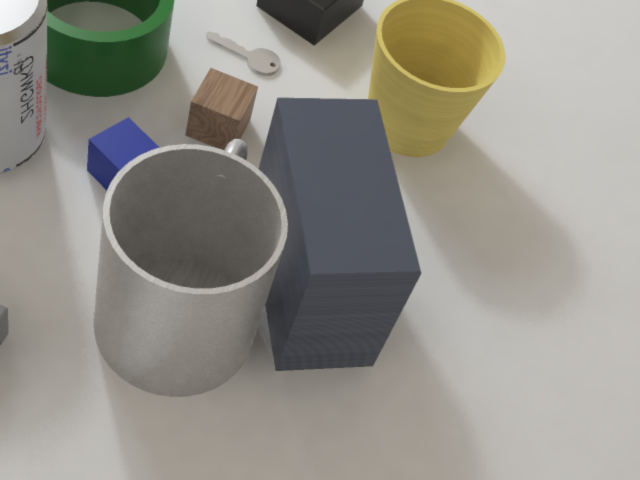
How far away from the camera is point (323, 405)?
0.584 m

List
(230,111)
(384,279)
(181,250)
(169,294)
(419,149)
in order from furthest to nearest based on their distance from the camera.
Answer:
(419,149)
(230,111)
(181,250)
(384,279)
(169,294)

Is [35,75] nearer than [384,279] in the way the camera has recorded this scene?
No

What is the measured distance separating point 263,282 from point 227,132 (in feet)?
0.567

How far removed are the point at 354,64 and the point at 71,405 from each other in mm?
314

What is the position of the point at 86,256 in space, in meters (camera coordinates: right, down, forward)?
(-0.131, 0.009, 0.606)

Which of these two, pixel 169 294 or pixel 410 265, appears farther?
pixel 410 265

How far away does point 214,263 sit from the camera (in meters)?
0.608

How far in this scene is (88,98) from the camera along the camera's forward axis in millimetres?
672

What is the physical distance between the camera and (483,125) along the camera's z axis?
0.731m

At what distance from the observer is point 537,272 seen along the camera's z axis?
0.668m

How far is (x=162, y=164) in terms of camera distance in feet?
1.762

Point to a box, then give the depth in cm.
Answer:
[336, 234], 52.9 cm

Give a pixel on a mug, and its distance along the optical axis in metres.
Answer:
(190, 244), 0.600 metres

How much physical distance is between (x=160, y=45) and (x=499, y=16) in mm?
268

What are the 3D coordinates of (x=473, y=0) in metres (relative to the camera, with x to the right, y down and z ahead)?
(0.114, -0.178, 0.803)

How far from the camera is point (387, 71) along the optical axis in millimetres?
646

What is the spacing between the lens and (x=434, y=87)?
63.2cm

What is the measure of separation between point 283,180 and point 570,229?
223 mm
